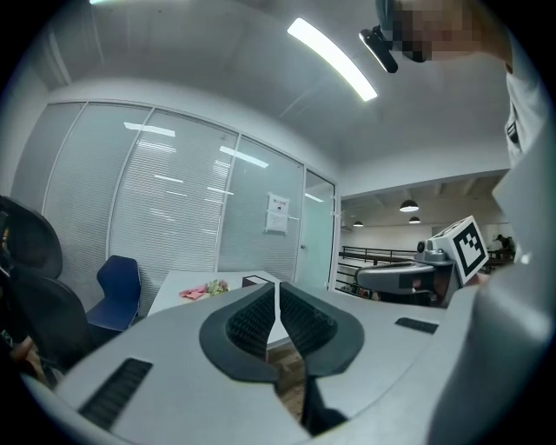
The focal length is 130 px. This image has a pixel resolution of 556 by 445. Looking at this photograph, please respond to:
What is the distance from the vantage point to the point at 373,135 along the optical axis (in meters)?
2.047

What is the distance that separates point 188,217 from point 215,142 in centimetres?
89.3

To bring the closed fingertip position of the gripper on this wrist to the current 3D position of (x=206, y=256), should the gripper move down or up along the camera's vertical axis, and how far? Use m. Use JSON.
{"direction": "down", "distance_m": 0.306}

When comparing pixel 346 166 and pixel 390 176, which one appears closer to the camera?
pixel 390 176

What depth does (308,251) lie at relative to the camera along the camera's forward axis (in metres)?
2.033

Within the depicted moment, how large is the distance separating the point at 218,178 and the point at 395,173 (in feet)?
8.618

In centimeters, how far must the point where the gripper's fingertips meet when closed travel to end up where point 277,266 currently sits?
164.2

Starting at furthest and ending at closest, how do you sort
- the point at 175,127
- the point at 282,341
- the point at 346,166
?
1. the point at 346,166
2. the point at 175,127
3. the point at 282,341

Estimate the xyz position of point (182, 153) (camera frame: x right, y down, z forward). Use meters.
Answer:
(-0.997, -0.703, 1.093)

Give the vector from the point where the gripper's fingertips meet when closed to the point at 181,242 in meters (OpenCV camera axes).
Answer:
(-0.932, 0.147, 0.967)

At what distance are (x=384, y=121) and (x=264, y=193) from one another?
108.18 inches

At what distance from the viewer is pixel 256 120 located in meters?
1.599

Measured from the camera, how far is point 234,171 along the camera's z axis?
1.410 meters

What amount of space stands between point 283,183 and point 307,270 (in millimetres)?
1394

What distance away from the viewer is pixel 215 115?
127.9 centimetres

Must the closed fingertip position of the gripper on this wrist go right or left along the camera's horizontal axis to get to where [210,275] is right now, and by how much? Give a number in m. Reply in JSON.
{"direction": "left", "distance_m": 0.640}

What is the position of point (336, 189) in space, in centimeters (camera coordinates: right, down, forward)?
(120.8, -64.7, 255.1)

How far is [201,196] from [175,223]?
367 millimetres

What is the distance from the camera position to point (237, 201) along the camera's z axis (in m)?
1.419

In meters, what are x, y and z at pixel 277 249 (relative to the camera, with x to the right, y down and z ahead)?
(-0.009, 0.363, 1.677)

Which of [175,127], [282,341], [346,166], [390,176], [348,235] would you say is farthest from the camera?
[348,235]

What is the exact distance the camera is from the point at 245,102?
4.947 feet

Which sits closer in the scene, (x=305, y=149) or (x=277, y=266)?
(x=277, y=266)

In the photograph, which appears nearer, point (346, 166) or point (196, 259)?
point (196, 259)

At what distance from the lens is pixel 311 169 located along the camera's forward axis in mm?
2133

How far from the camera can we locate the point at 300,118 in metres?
2.103

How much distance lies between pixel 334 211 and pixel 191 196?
2.395 m
